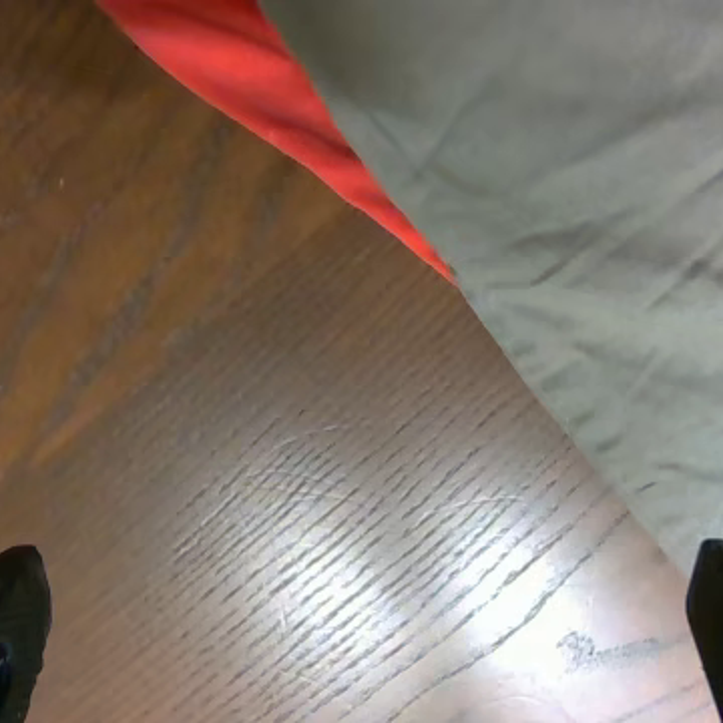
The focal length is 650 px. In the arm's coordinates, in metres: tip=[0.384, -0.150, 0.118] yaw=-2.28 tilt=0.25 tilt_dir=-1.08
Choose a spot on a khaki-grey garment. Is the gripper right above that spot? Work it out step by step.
Khaki-grey garment: at (697, 177)
Going straight down, the gripper lands at: (330, 390)
Error right in the image ≈ 0.109 m
Error up in the image ≈ 0.070 m
Image right, in the arm's axes = (cos(yaw), sin(yaw)) = (cos(-2.28), sin(-2.28)) = (-0.651, -0.759)
Image up, in the arm's axes = (-sin(yaw), cos(yaw)) = (0.759, -0.651)
Move = error right × image right + error up × image up = 0.109 × (-0.651, -0.759) + 0.070 × (0.759, -0.651) = (-0.018, -0.128) m
New position = tip + move = (0.384, -0.150) + (-0.018, -0.128) = (0.366, -0.278) m
Length of the move = √((-0.018)² + (-0.128)²) = 0.129 m
Lined up (within 0.02 m)? 0.129 ≥ 0.02, so no
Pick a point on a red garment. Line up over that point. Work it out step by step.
Red garment: at (211, 39)
Going straight down, the gripper lands at: (330, 390)
Error right in the image ≈ -0.033 m
Error up in the image ≈ 0.106 m
Image right, in the arm's axes = (cos(yaw), sin(yaw)) = (cos(-2.28), sin(-2.28)) = (-0.651, -0.759)
Image up, in the arm's axes = (-sin(yaw), cos(yaw)) = (0.759, -0.651)
Move = error right × image right + error up × image up = -0.033 × (-0.651, -0.759) + 0.106 × (0.759, -0.651) = (0.102, -0.044) m
New position = tip + move = (0.384, -0.150) + (0.102, -0.044) = (0.486, -0.194) m
Length of the move = √(0.102² + (-0.044)²) = 0.111 m
Lined up already (within 0.02 m)? 0.111 ≥ 0.02, so no
